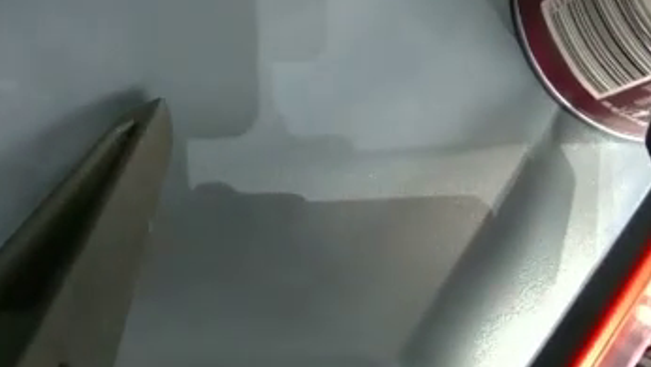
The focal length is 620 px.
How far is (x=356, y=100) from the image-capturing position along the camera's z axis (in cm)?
14.4

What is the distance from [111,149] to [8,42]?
1.80 inches

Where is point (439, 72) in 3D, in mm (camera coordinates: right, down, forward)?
(28, -27, 148)

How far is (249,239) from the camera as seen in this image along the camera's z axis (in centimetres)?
13.8

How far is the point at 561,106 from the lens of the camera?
152 mm

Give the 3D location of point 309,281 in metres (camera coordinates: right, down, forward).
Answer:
(-0.003, 0.022, 0.140)

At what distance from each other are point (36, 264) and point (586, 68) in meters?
0.115

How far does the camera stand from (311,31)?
14.3 cm

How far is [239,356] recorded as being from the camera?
0.136 meters

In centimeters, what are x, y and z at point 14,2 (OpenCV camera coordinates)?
(-6.7, -3.9, 13.6)

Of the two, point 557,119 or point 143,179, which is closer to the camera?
point 143,179

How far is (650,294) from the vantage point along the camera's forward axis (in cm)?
14.5

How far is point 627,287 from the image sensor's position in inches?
5.60

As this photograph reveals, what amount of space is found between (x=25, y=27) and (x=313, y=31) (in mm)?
62

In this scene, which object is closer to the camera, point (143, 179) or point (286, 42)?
point (143, 179)

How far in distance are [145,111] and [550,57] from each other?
0.303 feet

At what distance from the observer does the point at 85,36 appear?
5.37 inches

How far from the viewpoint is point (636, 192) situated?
0.153 meters

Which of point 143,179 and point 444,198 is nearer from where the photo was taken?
point 143,179
